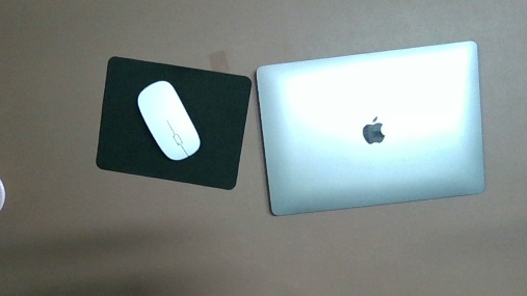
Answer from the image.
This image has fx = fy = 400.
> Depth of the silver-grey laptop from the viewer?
22.0in.
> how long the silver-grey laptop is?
11.9in.
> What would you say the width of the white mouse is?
2.2in.
